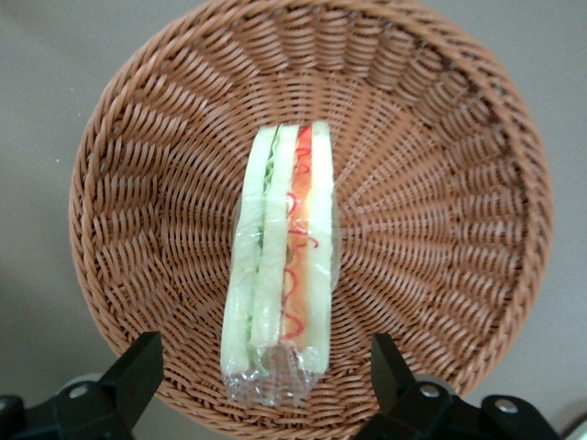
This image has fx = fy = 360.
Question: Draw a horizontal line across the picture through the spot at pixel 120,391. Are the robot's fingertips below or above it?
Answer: above

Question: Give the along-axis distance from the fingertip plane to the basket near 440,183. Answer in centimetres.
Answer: 9.6 centimetres

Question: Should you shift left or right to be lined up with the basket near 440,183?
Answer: right

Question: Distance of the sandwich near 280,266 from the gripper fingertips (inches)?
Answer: 1.3 inches

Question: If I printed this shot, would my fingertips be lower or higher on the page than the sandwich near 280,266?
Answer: lower

